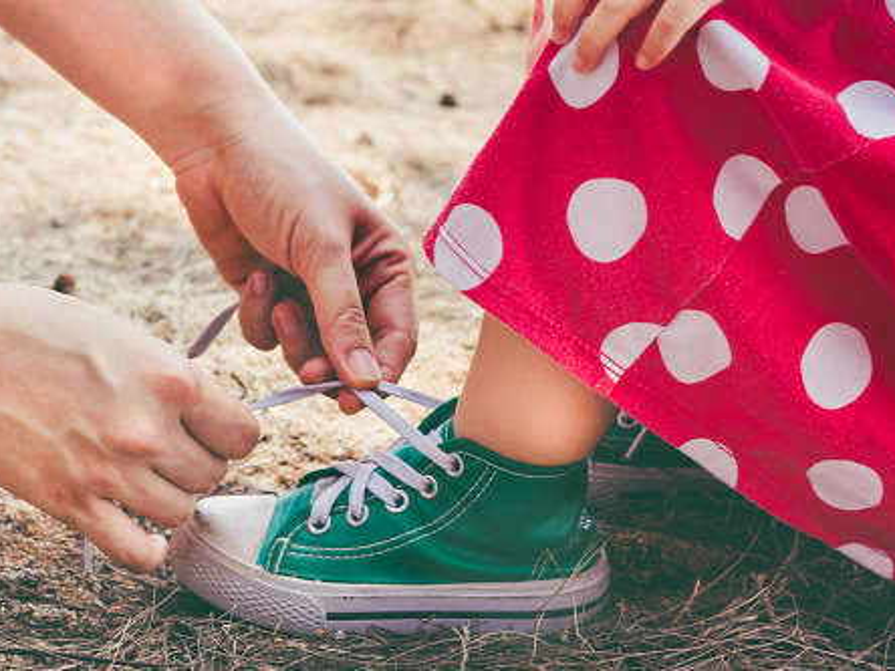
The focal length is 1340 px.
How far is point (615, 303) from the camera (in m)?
0.504
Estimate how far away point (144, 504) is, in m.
0.498
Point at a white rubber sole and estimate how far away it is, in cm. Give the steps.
Position in the image: (384, 601)
Endpoints: (178, 577), (597, 609)
Size in pixels = √((597 - 178)² + (609 - 577)²) = 420 px
Actual size ≈ 17.8 cm
Distance = focal length × actual size / size in pixels = 1340 × 17.8 / 420 = 56.8 cm
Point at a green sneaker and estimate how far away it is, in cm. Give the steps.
Position in the image: (406, 543)
Endpoints: (172, 551), (599, 534)
Size in pixels = √((599 - 172)² + (551 - 534)²) = 427 px
Actual size ≈ 18.2 cm
Distance = focal length × actual size / size in pixels = 1340 × 18.2 / 427 = 57.1 cm
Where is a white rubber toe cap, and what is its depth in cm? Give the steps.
Position in the image: (234, 524)
Endpoints: (188, 522), (271, 522)
Size in pixels = 271 - 188 = 83 px
Actual size ≈ 3.6 cm
Distance = focal length × actual size / size in pixels = 1340 × 3.6 / 83 = 58.1 cm
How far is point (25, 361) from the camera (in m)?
0.472
